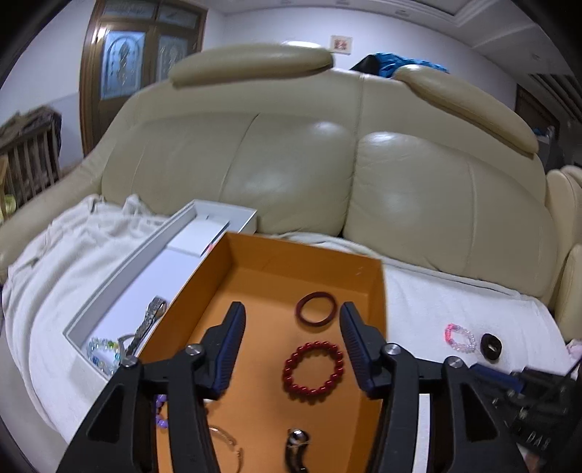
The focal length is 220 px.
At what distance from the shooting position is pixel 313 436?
0.483 feet

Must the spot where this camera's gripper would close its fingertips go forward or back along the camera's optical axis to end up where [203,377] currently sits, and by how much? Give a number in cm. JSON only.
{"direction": "back", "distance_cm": 6.5}

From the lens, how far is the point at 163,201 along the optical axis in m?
0.43

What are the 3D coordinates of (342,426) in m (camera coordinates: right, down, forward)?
(0.048, 0.163, 0.155)

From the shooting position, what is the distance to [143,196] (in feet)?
1.43

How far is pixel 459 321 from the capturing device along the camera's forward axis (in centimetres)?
25.5

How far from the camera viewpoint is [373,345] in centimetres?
8.0

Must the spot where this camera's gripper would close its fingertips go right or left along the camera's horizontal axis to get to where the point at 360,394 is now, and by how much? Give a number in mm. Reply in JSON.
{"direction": "right", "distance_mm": 69}

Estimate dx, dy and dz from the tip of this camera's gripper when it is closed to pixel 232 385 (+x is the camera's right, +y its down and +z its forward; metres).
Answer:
(-0.056, 0.096, 0.052)

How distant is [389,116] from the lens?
0.44 metres

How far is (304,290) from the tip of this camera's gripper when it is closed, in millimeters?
157

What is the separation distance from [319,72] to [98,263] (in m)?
0.67

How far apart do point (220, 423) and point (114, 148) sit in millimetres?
772

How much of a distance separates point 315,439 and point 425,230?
36.4cm

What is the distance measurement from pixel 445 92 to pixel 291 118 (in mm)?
410

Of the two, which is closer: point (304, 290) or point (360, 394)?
point (360, 394)

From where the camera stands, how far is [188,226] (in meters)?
0.38

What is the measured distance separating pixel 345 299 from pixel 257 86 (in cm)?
56.1

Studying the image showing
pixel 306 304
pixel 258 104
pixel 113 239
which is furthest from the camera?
pixel 258 104

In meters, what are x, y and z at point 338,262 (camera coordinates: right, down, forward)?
(0.057, 0.015, 0.265)

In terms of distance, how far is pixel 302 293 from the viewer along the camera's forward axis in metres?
0.28

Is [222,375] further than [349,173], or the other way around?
[349,173]

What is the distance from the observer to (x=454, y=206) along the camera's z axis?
0.33 metres

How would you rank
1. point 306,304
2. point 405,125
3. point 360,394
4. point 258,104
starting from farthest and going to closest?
point 258,104, point 405,125, point 306,304, point 360,394

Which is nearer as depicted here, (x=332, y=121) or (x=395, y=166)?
(x=395, y=166)

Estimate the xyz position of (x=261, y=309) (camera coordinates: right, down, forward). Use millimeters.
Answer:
(-35, 71, 258)

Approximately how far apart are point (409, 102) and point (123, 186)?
0.77 metres
